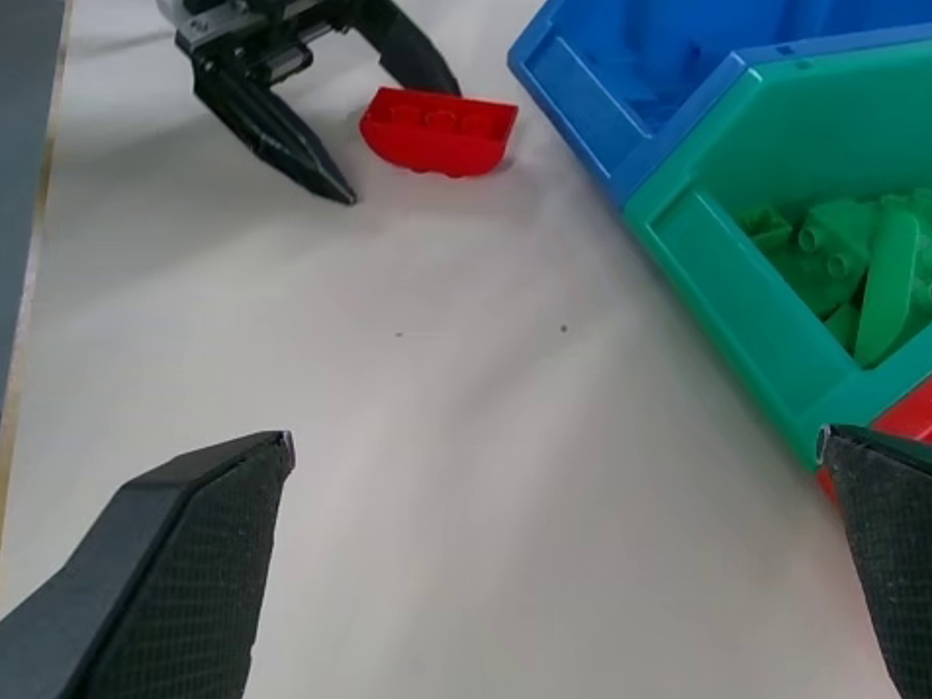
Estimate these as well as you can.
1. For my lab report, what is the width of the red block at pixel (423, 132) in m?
0.033 m
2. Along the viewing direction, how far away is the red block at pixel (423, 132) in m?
0.320 m
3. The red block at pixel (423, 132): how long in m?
0.061 m
